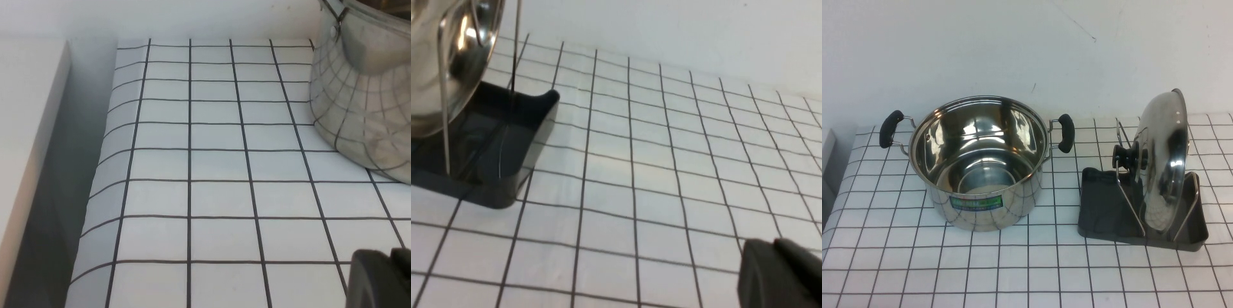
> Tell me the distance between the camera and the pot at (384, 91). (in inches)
Approx. 13.0 inches
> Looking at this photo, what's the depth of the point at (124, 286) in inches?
Approx. 11.3 inches
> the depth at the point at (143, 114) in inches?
Approx. 17.2 inches
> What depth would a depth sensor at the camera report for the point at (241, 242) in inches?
Approx. 12.4 inches
